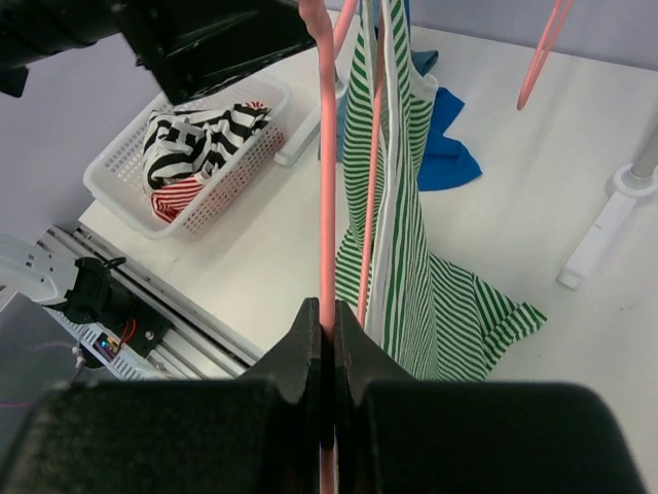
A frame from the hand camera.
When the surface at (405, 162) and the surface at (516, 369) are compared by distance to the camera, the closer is the surface at (405, 162).
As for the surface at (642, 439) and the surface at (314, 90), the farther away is the surface at (314, 90).
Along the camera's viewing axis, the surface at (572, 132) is 63.5cm out.
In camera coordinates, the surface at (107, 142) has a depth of 86.4cm.
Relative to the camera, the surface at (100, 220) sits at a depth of 81.3cm.
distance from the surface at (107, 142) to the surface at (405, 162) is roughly 87.4cm
